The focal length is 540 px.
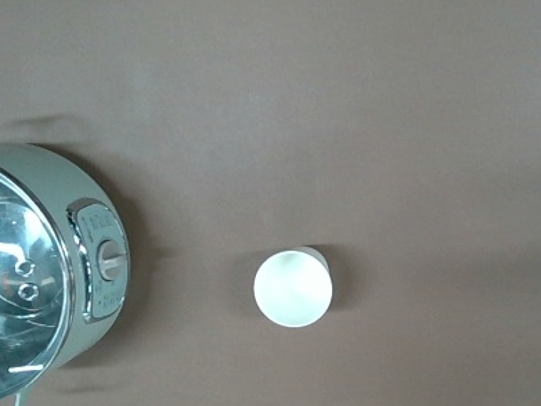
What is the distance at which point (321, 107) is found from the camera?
0.581m

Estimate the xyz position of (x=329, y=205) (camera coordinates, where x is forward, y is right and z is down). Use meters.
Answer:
(0.590, 0.066, 0.003)

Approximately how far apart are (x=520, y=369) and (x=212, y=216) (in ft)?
1.283

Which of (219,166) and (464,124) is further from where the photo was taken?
(219,166)

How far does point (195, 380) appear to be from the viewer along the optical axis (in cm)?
64.0

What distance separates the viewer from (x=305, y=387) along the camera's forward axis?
2.020 feet

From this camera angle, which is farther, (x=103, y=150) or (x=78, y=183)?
(x=103, y=150)

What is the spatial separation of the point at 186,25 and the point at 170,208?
0.196 metres

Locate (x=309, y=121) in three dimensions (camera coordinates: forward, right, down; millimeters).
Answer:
(585, 43, -87)

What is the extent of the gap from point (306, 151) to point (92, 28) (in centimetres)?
26.4

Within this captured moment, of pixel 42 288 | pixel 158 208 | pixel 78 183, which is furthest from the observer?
pixel 158 208

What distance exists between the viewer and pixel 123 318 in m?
0.648

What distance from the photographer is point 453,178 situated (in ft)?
1.845

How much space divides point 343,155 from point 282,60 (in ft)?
0.390

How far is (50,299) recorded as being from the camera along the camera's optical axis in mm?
549

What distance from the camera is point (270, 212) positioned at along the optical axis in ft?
1.979

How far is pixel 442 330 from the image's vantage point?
58.0cm

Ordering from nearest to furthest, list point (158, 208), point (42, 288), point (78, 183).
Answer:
point (42, 288), point (78, 183), point (158, 208)

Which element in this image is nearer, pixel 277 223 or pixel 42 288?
pixel 42 288

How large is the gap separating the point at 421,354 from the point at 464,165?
217 millimetres

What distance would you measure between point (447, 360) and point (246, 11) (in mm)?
440

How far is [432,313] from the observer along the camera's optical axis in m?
0.580

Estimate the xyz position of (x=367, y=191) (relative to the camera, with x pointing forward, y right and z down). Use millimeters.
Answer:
(581, 106, -12)
